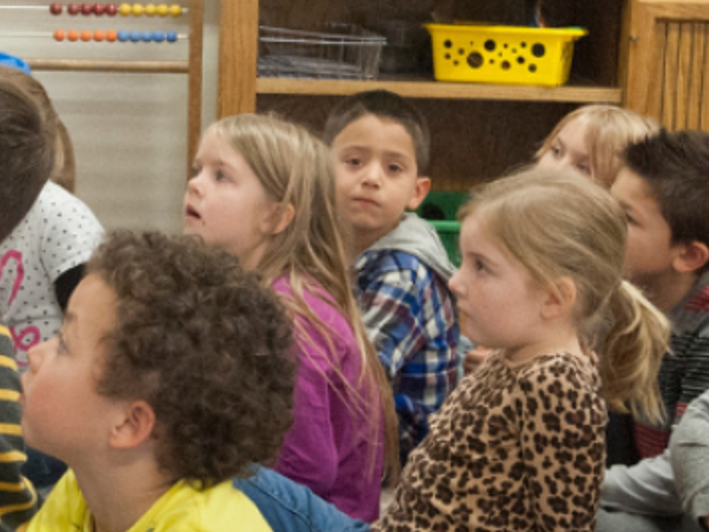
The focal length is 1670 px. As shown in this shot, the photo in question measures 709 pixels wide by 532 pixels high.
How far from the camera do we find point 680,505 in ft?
5.98

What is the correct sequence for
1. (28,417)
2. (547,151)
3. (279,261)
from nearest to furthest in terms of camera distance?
(28,417), (279,261), (547,151)

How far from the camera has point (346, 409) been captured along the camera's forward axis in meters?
1.69

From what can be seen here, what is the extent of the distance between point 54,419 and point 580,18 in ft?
8.25

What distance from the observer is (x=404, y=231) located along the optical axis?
2.02 metres

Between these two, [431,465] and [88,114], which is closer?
[431,465]

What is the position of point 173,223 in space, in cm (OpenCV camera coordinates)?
(-39, -9, 360)

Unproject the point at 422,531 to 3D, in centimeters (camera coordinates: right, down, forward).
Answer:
(6, 23, 149)

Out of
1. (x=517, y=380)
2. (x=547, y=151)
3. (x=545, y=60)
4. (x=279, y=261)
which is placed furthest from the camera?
(x=545, y=60)

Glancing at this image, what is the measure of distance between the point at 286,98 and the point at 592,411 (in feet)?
6.52

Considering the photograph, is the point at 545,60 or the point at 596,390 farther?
the point at 545,60

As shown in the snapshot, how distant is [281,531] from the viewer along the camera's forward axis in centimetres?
148

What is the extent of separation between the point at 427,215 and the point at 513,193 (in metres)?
1.88

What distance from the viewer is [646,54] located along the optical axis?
3178 millimetres

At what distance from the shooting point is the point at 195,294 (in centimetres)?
112

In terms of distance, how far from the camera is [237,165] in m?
1.80

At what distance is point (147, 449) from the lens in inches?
44.8

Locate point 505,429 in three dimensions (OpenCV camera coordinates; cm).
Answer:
(13, 14, 148)

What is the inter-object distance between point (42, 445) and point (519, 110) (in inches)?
102

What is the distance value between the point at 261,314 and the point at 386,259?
0.81 meters

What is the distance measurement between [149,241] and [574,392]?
1.57 ft

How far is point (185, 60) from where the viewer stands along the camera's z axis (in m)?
3.49

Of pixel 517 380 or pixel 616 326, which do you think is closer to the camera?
pixel 517 380
